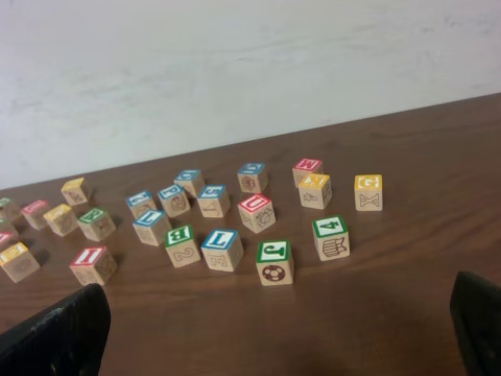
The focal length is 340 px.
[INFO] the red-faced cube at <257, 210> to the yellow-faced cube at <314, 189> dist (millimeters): 72
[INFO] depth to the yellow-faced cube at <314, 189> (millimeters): 398
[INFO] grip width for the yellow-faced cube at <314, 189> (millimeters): 39
